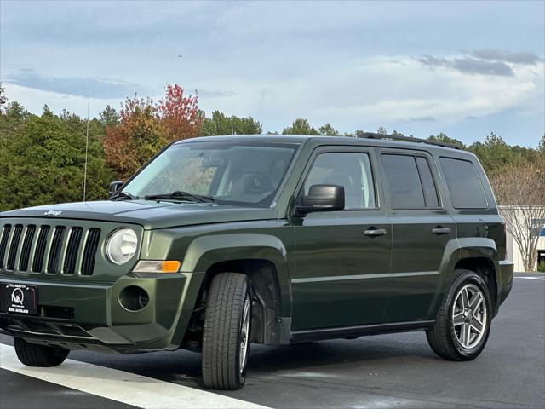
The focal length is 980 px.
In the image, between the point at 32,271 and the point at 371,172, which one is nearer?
the point at 32,271

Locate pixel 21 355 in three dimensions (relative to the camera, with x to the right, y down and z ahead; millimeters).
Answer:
(-1977, 1191, 7742)

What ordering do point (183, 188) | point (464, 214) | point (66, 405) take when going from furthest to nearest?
point (464, 214) → point (183, 188) → point (66, 405)

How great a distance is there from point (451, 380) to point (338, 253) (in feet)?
4.72

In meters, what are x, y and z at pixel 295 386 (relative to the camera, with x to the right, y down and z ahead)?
(0.17, 1.35, 7.27)

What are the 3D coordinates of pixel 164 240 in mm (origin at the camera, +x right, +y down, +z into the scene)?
(-708, 238, 6457)

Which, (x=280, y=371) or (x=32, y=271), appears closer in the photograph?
(x=32, y=271)

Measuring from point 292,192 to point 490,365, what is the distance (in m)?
2.82

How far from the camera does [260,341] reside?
7.28m

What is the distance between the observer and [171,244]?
646cm

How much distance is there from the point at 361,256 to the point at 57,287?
252 cm

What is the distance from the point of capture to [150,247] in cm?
645

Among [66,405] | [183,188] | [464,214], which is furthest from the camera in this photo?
[464,214]

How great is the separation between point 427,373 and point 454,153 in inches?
93.3

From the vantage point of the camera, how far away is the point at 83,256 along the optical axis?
6590mm

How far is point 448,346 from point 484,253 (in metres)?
1.06

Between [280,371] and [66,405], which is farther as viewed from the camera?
[280,371]

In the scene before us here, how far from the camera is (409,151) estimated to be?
8.84 metres

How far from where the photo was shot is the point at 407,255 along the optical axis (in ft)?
27.3

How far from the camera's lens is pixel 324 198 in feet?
24.0

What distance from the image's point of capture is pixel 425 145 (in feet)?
30.3

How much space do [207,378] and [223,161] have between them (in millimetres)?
1918

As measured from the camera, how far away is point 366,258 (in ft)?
25.9
